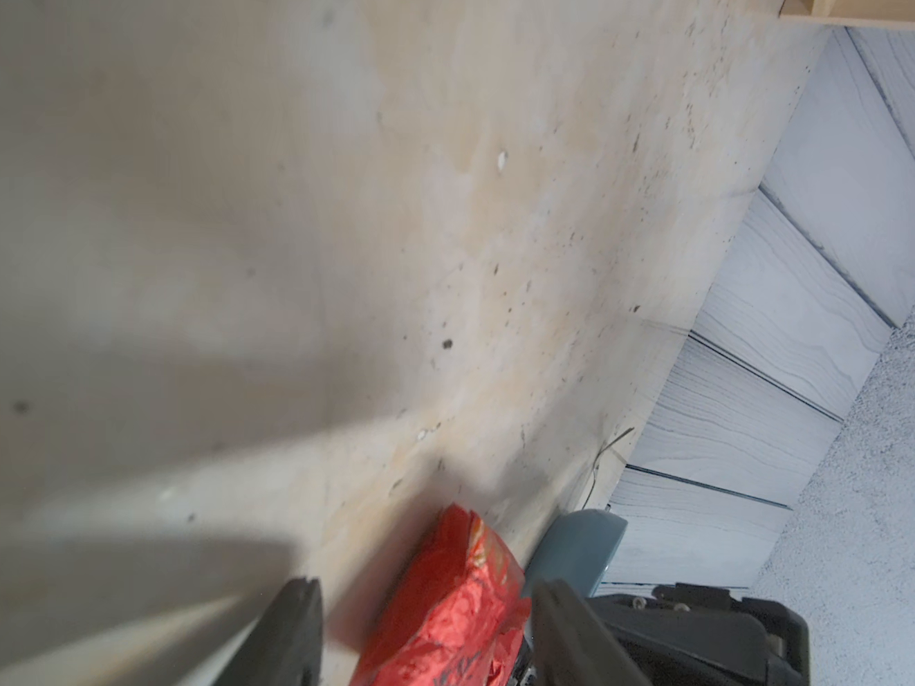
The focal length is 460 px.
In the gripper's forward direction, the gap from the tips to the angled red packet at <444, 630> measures 1.2 centimetres.
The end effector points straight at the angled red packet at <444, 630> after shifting 0.7 centimetres to the right and 3.1 centimetres down.
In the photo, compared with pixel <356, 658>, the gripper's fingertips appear higher.
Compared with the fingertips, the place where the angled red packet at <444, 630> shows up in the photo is lower.
